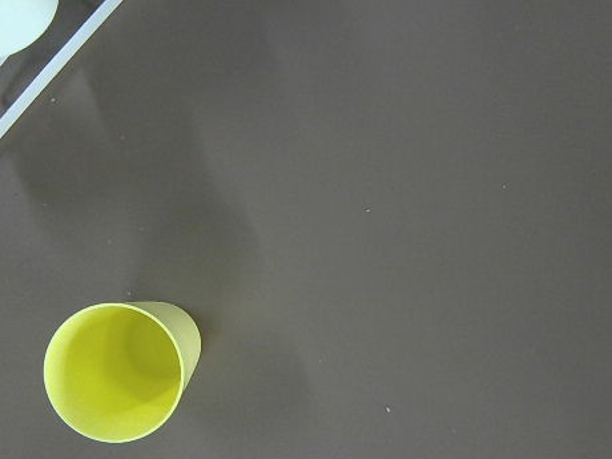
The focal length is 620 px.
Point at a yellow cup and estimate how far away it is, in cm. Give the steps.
Pixel: (120, 361)
Endpoints: (122, 304), (122, 441)
Apparent span = 441 - 304 = 137 px
Actual span ≈ 8.3 cm
Depth = focal length · actual span / apparent span = 620 · 8.3 / 137 = 37.6 cm
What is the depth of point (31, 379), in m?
0.411
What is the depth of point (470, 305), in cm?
40.6
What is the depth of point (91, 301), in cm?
40.9
